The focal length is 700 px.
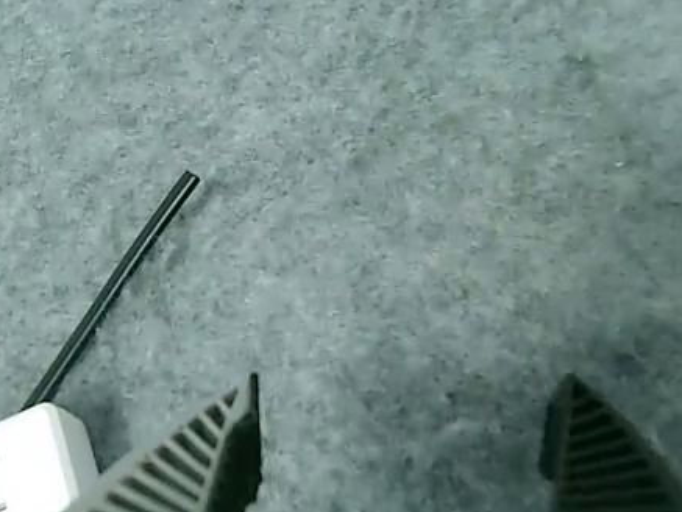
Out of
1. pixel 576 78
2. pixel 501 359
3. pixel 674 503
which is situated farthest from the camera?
pixel 576 78

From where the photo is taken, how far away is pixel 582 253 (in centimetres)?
17.6

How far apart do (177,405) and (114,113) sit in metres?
0.105

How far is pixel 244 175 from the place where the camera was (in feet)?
0.692

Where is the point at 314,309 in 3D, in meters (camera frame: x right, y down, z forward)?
(-0.007, 0.014, 0.187)

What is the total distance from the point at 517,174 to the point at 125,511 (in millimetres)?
136

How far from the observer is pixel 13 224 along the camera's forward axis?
22.5 centimetres

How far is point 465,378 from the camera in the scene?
0.557ft

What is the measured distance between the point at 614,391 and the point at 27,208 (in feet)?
0.596

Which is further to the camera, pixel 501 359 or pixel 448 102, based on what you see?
pixel 448 102

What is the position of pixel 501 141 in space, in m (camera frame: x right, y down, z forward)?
(0.044, -0.031, 0.195)

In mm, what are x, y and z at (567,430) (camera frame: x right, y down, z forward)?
(35, 27, 108)

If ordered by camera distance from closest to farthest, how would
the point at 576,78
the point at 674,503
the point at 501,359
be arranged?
the point at 674,503 < the point at 501,359 < the point at 576,78

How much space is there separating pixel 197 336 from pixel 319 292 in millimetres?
36

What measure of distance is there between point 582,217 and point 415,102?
5.9 centimetres

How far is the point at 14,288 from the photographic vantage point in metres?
0.214

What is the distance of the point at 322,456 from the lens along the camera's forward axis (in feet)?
0.558

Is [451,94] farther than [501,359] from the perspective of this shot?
Yes

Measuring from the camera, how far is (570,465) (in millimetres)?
100

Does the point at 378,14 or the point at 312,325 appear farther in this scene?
the point at 378,14

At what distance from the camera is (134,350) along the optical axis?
0.640 ft

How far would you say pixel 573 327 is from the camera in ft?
0.554
